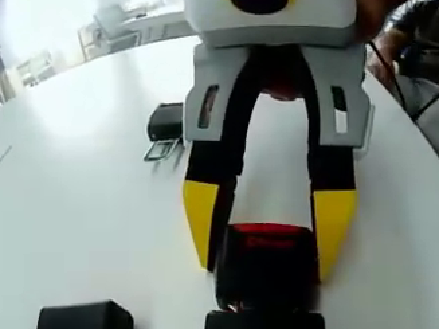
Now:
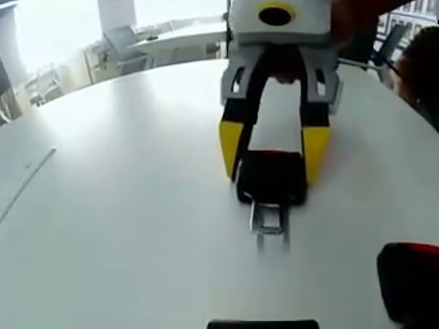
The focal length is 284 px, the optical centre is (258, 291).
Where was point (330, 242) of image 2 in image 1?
hidden
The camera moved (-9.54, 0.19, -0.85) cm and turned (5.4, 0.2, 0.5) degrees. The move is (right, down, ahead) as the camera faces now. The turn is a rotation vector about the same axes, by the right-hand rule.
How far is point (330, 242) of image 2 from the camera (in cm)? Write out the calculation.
Match in image 1: hidden, so can't triangulate
Estimated depth ≈ 19.1 cm
